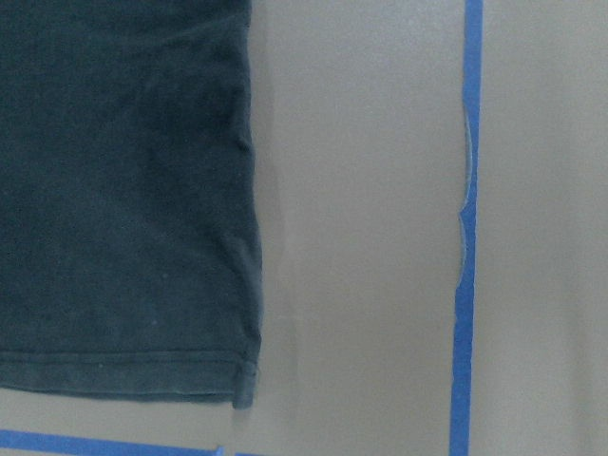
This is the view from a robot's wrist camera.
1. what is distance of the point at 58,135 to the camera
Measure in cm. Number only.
25.7
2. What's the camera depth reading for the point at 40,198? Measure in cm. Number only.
25.4
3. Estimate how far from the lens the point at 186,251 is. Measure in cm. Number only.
24.2
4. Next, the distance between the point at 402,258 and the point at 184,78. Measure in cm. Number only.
16.0
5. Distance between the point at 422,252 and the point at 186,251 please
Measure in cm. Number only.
12.9
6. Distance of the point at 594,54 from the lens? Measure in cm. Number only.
24.0
